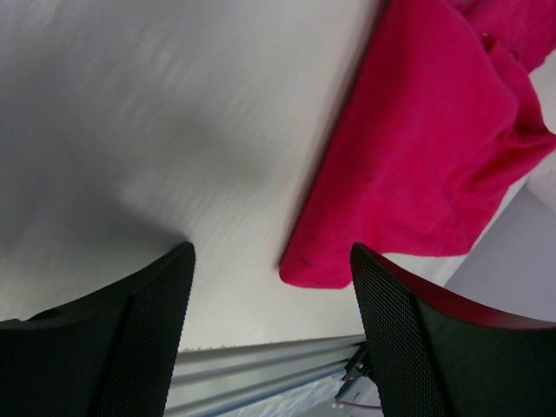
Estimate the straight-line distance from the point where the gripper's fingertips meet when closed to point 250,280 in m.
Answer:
0.053

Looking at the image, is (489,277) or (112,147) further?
(489,277)

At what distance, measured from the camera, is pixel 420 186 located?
220mm

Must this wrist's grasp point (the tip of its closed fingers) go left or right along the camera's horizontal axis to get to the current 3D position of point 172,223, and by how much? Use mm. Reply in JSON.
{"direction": "left", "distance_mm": 38}

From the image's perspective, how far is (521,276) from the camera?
753 millimetres

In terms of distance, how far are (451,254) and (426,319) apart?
10.62 inches

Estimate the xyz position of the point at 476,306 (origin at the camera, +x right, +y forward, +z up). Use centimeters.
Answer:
(4.9, 8.3, -2.4)

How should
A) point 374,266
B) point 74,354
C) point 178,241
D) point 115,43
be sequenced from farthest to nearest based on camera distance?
1. point 178,241
2. point 374,266
3. point 115,43
4. point 74,354

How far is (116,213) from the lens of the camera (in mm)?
115

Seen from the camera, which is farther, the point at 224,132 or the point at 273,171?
the point at 273,171

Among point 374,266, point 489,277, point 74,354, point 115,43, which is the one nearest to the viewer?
point 74,354

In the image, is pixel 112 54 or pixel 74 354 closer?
pixel 74 354

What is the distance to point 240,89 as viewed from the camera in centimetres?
12.0

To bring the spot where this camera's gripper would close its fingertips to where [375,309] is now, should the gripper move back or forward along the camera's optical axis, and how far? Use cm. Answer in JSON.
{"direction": "back", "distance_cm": 3.1}

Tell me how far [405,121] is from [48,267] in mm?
153

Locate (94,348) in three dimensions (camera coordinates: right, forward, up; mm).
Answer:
(-38, 69, -28)

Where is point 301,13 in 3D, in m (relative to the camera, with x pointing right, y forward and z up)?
(0.008, 0.119, 0.069)

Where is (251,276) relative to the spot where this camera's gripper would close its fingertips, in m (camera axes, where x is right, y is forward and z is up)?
(-0.012, 0.045, -0.019)

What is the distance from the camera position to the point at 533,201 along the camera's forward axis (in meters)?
0.771

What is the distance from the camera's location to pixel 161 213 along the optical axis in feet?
0.417

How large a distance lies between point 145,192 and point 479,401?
10.9 cm

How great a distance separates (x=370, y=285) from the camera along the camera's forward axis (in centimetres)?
12.5

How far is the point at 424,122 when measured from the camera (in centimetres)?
17.4

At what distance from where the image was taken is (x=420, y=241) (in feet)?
0.887

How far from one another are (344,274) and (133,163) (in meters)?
0.150

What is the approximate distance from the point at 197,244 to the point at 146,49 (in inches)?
3.24
